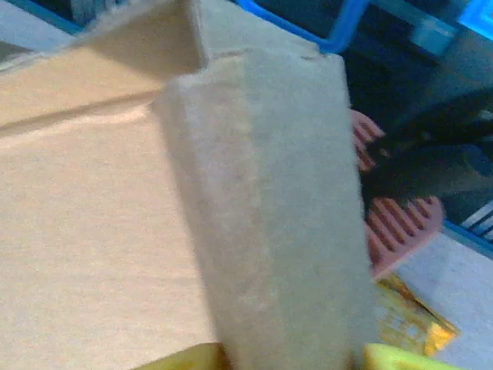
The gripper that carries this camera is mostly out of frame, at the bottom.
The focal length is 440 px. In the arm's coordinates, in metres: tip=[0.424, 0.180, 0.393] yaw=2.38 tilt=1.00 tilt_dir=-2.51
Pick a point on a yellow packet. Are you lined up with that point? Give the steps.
Yellow packet: pixel (409, 326)
Where the gripper would land if lowered straight down: (292, 366)
Error right in the picture ≈ 0.223 m
Error up in the picture ≈ 0.102 m
Picture right, in the arm's axes = (cos(yaw), sin(yaw)) = (cos(2.38), sin(2.38)) = (-0.724, 0.690)
Picture up, in the arm's axes = (-sin(yaw), cos(yaw)) = (-0.690, -0.724)
Move = error right × picture right + error up × picture up = 0.223 × (-0.724, 0.690) + 0.102 × (-0.690, -0.724) = (-0.232, 0.080) m
New position = tip + move = (0.424, 0.180) + (-0.232, 0.080) = (0.192, 0.260) m
Length of the move = √((-0.232)² + 0.080²) = 0.245 m
Lined up (within 0.02 m)? 0.245 ≥ 0.02, so no
